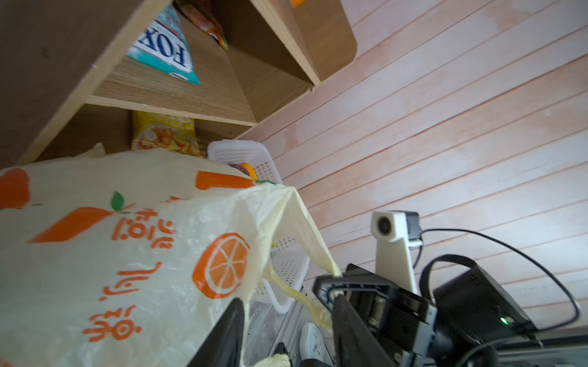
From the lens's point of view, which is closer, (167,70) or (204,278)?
(204,278)

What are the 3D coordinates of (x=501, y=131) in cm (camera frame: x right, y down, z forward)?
(51.0, -13.0, 49.2)

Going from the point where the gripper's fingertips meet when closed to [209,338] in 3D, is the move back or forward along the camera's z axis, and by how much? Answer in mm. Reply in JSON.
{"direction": "back", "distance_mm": 23}

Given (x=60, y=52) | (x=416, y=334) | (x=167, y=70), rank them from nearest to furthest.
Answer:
(x=60, y=52) < (x=416, y=334) < (x=167, y=70)

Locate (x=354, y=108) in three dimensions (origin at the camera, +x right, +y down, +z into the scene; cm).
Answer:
(18.8, -21.4, 58.2)

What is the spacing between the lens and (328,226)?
26.26 inches

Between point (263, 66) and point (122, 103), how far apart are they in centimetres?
29.1

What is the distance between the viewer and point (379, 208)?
608 mm

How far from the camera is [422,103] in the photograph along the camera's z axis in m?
0.53

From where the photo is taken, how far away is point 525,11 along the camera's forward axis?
1.455 feet

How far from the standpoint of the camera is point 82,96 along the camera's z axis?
162 mm

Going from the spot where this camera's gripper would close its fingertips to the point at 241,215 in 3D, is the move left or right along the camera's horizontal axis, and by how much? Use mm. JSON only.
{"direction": "left", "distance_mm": 39}

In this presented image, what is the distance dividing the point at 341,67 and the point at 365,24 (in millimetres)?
279

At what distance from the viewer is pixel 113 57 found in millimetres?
144

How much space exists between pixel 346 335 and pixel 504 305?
24.5 cm

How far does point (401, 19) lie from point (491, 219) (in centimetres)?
52.6

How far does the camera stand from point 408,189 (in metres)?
0.58

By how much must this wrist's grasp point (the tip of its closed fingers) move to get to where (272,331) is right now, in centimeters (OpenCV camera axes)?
(-3.8, 27.5, 41.2)

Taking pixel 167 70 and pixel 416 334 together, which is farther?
pixel 167 70

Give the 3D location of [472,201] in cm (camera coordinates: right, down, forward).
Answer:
(47.8, 2.9, 53.3)

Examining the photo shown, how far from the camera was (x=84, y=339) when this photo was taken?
5.10 inches

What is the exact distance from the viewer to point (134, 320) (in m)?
0.14

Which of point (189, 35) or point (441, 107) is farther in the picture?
point (441, 107)

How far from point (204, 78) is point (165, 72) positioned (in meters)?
0.09

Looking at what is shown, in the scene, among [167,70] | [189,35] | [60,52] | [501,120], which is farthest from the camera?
[501,120]

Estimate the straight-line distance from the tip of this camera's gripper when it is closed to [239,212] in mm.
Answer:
99

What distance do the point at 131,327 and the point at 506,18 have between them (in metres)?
0.80
